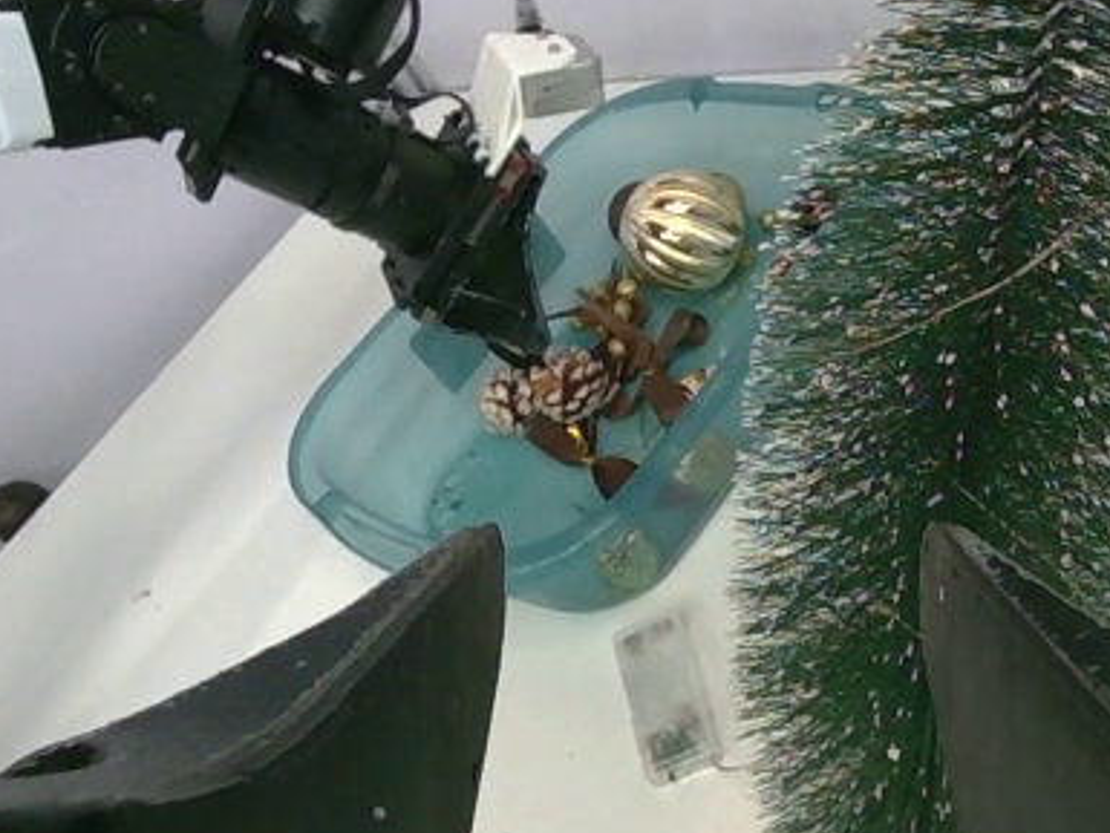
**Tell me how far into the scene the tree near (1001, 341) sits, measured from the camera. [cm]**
Roughly 22.0 centimetres from the viewpoint.

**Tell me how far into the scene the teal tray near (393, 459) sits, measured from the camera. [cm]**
Roughly 66.4 centimetres from the viewpoint.

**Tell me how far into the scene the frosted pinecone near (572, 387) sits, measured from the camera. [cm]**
Roughly 64.4 centimetres from the viewpoint.

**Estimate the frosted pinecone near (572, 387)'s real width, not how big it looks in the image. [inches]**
1.8 inches, roughly.

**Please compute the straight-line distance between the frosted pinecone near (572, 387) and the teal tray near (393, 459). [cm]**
I get 11.7 centimetres.

